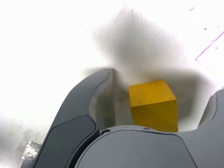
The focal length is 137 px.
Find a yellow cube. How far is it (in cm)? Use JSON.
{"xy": [153, 105], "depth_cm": 11.6}
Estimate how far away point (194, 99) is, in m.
0.157
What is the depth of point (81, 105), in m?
0.082
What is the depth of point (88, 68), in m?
0.149
